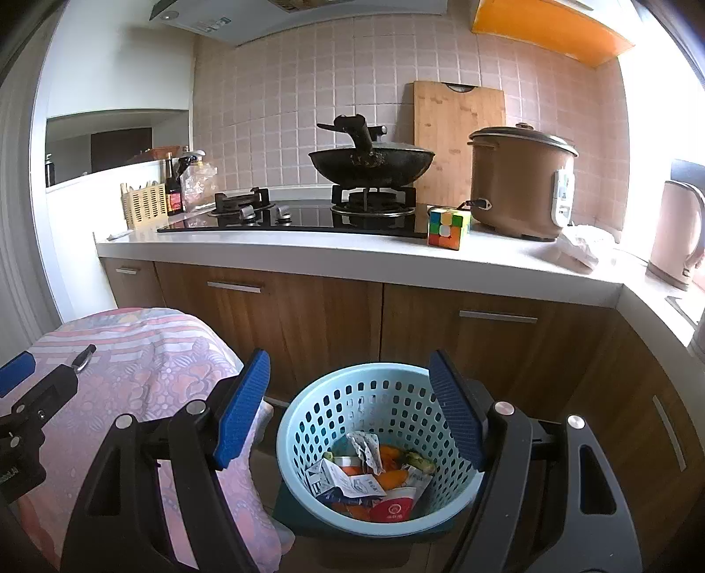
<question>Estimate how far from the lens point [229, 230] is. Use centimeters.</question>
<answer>55.5 cm</answer>
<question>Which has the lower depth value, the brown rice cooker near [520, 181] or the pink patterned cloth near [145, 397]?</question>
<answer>the pink patterned cloth</answer>
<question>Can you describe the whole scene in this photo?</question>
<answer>The photo shows a kitchen with a pale countertop running above wood-look cabinets, with a black pan on the stove and a large lidded cooker nearby. Below the counter is a round basket with holes in its sides, holding scraps and crumpled packaging, and a patterned cloth is draped on the left. Black gripper fingers with blue pads reach in from the bottom of the view.</answer>
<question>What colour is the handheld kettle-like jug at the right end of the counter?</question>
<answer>It is a pale pinkish colour.</answer>
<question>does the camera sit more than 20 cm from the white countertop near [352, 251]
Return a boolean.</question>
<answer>true</answer>
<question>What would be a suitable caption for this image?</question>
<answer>A robotic gripper faces a basket of scraps in a home kitchen.</answer>
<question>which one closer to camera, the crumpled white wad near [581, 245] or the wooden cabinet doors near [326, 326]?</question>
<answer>the crumpled white wad</answer>
